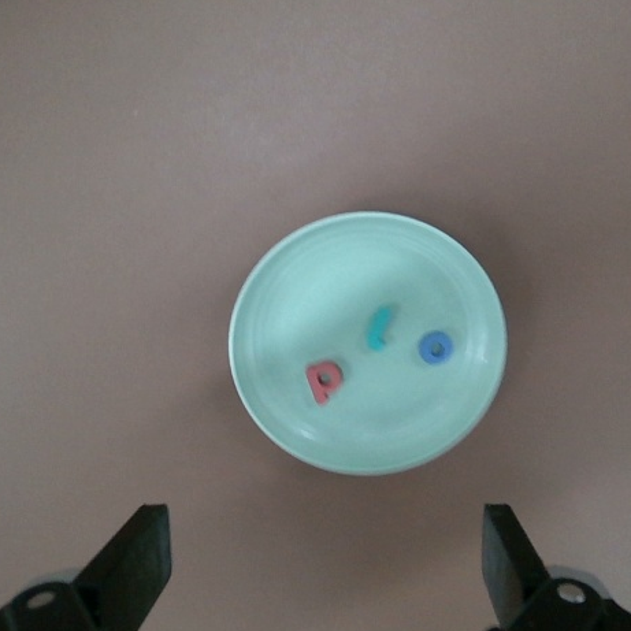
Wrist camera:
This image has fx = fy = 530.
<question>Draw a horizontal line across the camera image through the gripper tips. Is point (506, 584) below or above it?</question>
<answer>Point (506, 584) appears below the gripper tips in the camera image.</answer>
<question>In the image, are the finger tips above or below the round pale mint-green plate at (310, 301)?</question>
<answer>The finger tips appear below the round pale mint-green plate at (310, 301) in the image.</answer>
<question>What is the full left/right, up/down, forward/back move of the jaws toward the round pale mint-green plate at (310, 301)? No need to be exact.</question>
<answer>27 millimeters left, 53 millimeters up and 226 millimeters forward, gripper frame.</answer>
